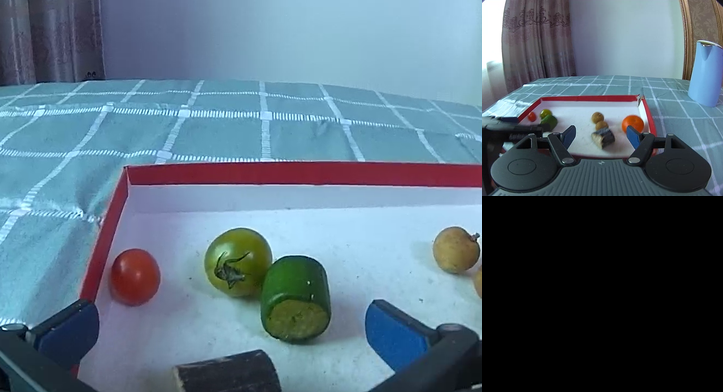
Input: Estimate, in the real 3D scene, the distance from the red-rimmed white tray seen at (316, 173) to the green tomato seen at (238, 261). I need it in cm. Format: JSON
Output: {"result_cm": 11.2}
Input: closer to camera: the point at (368, 124) or the green tomato seen at (238, 261)? Format: JSON
Output: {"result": "green tomato seen at (238, 261)"}
Input: How far do you reckon the point at (88, 148) is from the red tomato seen at (135, 278) (cm)? Format: JSON
Output: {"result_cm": 21.5}
Input: Order the red-rimmed white tray seen at (316, 173) and the red tomato seen at (135, 278) by distance to the camera: which is closest? Format: JSON
Output: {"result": "red tomato"}
Input: How far does the camera sit from the point at (88, 148) (cm)? Format: JSON
Output: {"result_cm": 36.8}
